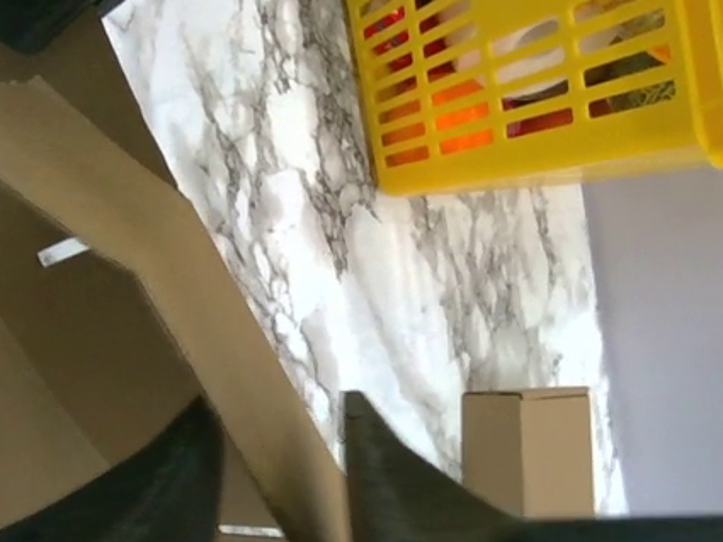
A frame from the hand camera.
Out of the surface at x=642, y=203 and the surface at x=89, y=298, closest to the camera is the surface at x=89, y=298.
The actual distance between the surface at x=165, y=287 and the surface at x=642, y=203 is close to 59.4 centimetres.
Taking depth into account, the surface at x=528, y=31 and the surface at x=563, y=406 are 27.5 centimetres apart.
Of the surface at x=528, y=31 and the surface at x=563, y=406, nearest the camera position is the surface at x=528, y=31.
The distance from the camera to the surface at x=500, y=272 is 55.8 centimetres.
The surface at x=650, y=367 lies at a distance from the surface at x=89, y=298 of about 58.0 centimetres.
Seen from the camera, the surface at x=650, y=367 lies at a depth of 63.7 centimetres.
